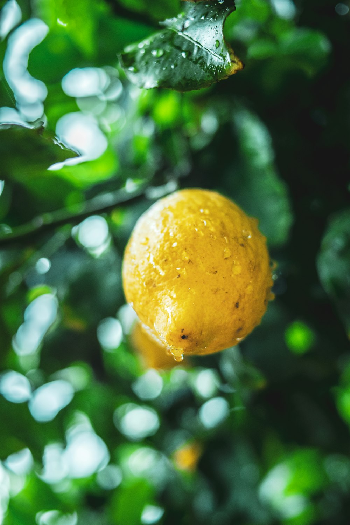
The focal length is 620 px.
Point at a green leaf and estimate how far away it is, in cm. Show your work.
Location: (260, 179)
Edges: (241, 108), (278, 245)
Apparent size = √((278 − 241)² + (245 − 108)²) = 142 px
Real size ≈ 7.4 cm
Distance from the camera = focal length × real size ÷ apparent size = 620 × 7.4 ÷ 142 = 32.3 cm
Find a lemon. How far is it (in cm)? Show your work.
Location: (196, 272)
Edges: (187, 190), (207, 353)
Apparent size = √((207 − 187)² + (353 − 190)²) = 164 px
Real size ≈ 6.8 cm
Distance from the camera = focal length × real size ÷ apparent size = 620 × 6.8 ÷ 164 = 25.7 cm
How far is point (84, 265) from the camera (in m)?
0.391
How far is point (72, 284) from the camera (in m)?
0.381
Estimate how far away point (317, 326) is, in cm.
36.3
